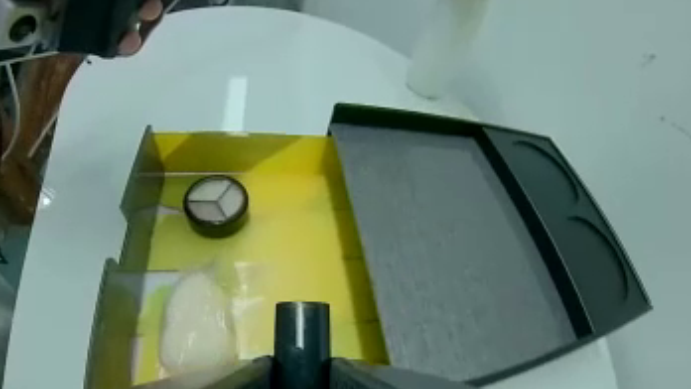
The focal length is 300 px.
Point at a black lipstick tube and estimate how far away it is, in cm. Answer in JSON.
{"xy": [298, 388], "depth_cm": 10.6}
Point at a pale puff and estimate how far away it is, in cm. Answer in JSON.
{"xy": [193, 320], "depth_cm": 14.3}
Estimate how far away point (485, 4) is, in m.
0.294
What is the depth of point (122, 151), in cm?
26.1
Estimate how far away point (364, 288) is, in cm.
21.5
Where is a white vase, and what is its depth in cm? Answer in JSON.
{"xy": [451, 42], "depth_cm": 34.0}
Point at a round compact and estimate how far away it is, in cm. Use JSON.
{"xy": [213, 205], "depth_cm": 21.6}
